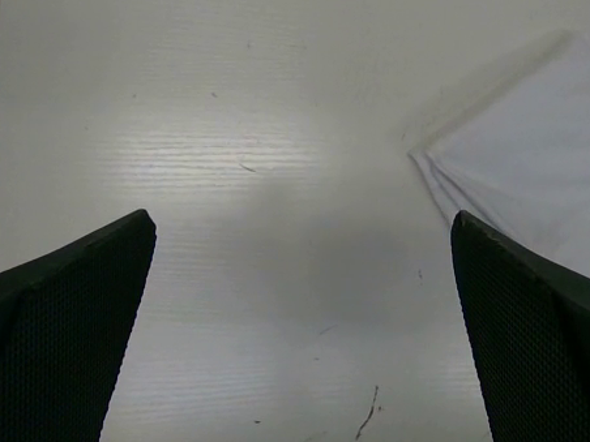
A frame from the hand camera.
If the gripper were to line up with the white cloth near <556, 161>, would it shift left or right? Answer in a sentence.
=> Compared with the jaws, the white cloth near <556, 161> is off to the right.
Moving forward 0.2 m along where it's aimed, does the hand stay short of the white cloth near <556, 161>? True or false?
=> False.
